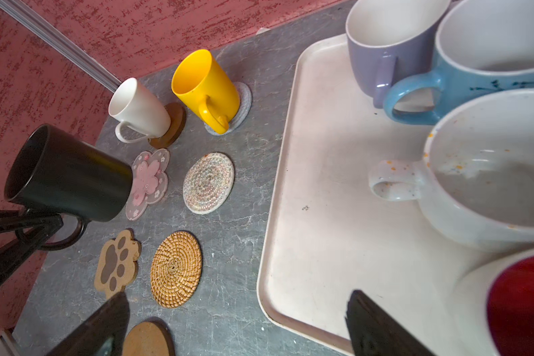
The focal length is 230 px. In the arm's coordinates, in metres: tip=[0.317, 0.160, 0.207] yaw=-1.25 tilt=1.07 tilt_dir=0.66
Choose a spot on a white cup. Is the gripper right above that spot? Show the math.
White cup: pixel (139, 108)
Going straight down, the gripper lands at: (328, 308)
Gap right in the picture ≈ -0.255 m
Gap up in the picture ≈ 0.313 m
Picture right, in the arm's axes = (cos(yaw), sin(yaw)) = (cos(-1.25), sin(-1.25)) = (0.315, -0.949)
Picture up, in the arm's axes = (-sin(yaw), cos(yaw)) = (0.949, 0.315)
Move = gap right × picture right + gap up × picture up = -0.255 × (0.315, -0.949) + 0.313 × (0.949, 0.315) = (0.217, 0.341) m
New position = tip + move = (0.317, 0.160) + (0.217, 0.341) = (0.534, 0.501) m
Distance to move = √(0.217² + 0.341²) = 0.404 m
Lined up (within 0.02 m)? 0.404 ≥ 0.02, so no
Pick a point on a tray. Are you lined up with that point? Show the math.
Tray: pixel (317, 226)
Going straight down, the gripper lands at: (328, 308)
Gap right in the picture ≈ 0.005 m (as if seen from straight overhead; perspective puts the point's pixel left of the landing spot)
Gap up in the picture ≈ 0.081 m
Picture right, in the arm's axes = (cos(yaw), sin(yaw)) = (cos(-1.25), sin(-1.25)) = (0.315, -0.949)
Picture up, in the arm's axes = (-sin(yaw), cos(yaw)) = (0.949, 0.315)
Move = gap right × picture right + gap up × picture up = 0.005 × (0.315, -0.949) + 0.081 × (0.949, 0.315) = (0.078, 0.021) m
New position = tip + move = (0.317, 0.160) + (0.078, 0.021) = (0.395, 0.181) m
Distance to move = √(0.078² + 0.021²) = 0.081 m
Lined up (within 0.02 m)? 0.081 ≥ 0.02, so no
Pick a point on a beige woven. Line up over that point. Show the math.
Beige woven: pixel (208, 183)
Going straight down, the gripper lands at: (328, 308)
Gap right in the picture ≈ -0.157 m
Gap up in the picture ≈ 0.177 m
Picture right, in the arm's axes = (cos(yaw), sin(yaw)) = (cos(-1.25), sin(-1.25)) = (0.315, -0.949)
Picture up, in the arm's axes = (-sin(yaw), cos(yaw)) = (0.949, 0.315)
Move = gap right × picture right + gap up × picture up = -0.157 × (0.315, -0.949) + 0.177 × (0.949, 0.315) = (0.119, 0.205) m
New position = tip + move = (0.317, 0.160) + (0.119, 0.205) = (0.436, 0.365) m
Distance to move = √(0.119² + 0.205²) = 0.237 m
Lined up before the move (within 0.02 m)? 0.237 ≥ 0.02, so no
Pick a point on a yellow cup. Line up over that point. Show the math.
Yellow cup: pixel (206, 86)
Going straight down, the gripper lands at: (328, 308)
Gap right in the picture ≈ -0.097 m
Gap up in the picture ≈ 0.272 m
Picture right, in the arm's axes = (cos(yaw), sin(yaw)) = (cos(-1.25), sin(-1.25)) = (0.315, -0.949)
Picture up, in the arm's axes = (-sin(yaw), cos(yaw)) = (0.949, 0.315)
Move = gap right × picture right + gap up × picture up = -0.097 × (0.315, -0.949) + 0.272 × (0.949, 0.315) = (0.228, 0.178) m
New position = tip + move = (0.317, 0.160) + (0.228, 0.178) = (0.545, 0.338) m
Distance to move = √(0.228² + 0.178²) = 0.289 m
Lined up before the move (within 0.02 m)? 0.289 ≥ 0.02, so no
